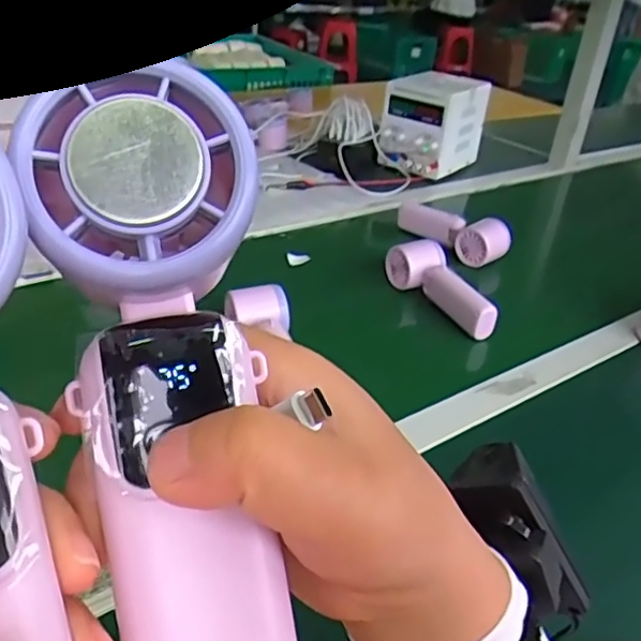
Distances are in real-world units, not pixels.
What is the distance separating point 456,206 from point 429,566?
1234 mm

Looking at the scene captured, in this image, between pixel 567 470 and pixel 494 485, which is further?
pixel 567 470

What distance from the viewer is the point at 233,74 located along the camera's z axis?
66.24 inches

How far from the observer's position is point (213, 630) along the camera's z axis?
16.3cm

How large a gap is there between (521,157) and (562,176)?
0.135 m

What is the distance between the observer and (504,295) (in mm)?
1785

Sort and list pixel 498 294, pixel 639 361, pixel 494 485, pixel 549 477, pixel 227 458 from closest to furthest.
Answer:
pixel 227 458 → pixel 494 485 → pixel 549 477 → pixel 639 361 → pixel 498 294

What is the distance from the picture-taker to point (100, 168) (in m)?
0.146

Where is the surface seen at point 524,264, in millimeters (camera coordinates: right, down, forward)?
(522, -144, 1676)

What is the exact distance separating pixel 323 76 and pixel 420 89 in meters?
0.789

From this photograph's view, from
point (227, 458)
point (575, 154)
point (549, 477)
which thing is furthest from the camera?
point (575, 154)

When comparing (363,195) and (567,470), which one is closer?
(567,470)

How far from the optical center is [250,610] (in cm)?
16.5

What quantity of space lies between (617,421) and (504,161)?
3.268 ft

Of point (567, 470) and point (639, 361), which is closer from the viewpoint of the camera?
point (567, 470)

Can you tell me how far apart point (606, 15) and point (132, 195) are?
1.330 meters

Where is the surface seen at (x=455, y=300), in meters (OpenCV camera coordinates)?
(0.152, -0.022, 0.742)

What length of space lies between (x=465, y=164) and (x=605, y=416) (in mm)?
755

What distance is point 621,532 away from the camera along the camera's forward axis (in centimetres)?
59.9

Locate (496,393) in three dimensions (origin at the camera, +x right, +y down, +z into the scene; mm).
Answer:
(172, 72, 640)

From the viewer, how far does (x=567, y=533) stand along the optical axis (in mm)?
648

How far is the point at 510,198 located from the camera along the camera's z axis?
62.70 inches

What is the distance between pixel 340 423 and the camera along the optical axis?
170mm
